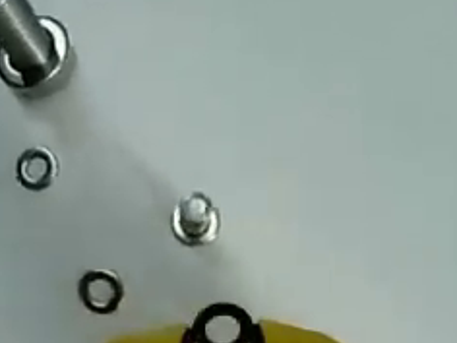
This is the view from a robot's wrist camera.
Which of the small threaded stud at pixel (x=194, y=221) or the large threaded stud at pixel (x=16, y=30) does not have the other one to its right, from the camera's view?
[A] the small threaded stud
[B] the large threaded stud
[A] the small threaded stud
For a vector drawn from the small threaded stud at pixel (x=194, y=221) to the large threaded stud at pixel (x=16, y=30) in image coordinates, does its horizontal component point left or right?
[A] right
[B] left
[B] left
